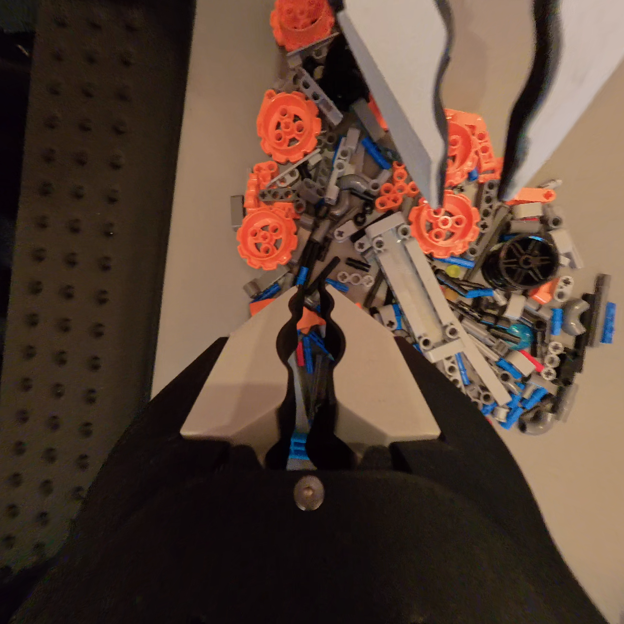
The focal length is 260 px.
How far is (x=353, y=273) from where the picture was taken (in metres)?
0.17

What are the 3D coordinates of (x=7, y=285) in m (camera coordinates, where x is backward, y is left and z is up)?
(-0.186, 0.217, 0.019)

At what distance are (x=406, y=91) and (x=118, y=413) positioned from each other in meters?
0.22

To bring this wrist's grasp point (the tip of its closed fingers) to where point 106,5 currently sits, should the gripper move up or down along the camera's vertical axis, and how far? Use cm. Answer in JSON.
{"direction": "up", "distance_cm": 17.9}

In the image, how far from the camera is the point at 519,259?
145 millimetres

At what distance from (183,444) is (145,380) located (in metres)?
0.15

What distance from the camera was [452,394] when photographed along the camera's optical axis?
74 millimetres

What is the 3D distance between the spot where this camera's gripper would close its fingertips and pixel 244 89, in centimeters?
14.6

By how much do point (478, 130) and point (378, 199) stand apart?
0.07 m

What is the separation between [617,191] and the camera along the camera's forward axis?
15.5 cm

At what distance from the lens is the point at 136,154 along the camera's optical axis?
0.548ft

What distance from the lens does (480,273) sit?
0.16m

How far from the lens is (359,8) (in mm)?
62

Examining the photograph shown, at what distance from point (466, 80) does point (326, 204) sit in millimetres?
116

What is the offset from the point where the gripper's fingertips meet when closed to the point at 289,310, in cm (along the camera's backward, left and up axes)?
(4.3, 1.0, -1.4)

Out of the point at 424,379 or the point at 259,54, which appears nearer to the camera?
the point at 424,379

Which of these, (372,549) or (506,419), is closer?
(372,549)

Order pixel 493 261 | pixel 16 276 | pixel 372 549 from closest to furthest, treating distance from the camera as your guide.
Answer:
pixel 372 549 < pixel 493 261 < pixel 16 276

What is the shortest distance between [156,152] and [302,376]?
0.576 feet

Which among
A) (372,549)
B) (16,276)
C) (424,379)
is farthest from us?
(16,276)

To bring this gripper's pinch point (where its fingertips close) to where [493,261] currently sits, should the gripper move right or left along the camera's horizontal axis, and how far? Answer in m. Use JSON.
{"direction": "right", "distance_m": 0.103}

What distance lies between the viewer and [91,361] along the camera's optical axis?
0.17 m

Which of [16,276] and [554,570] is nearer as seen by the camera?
[554,570]

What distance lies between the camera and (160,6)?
0.17 metres

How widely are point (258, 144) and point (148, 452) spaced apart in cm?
18.7

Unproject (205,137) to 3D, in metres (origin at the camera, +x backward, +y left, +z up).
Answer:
(-0.180, 0.073, 0.120)

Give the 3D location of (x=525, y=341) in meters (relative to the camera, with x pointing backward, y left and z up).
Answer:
(-0.158, -0.129, -0.018)
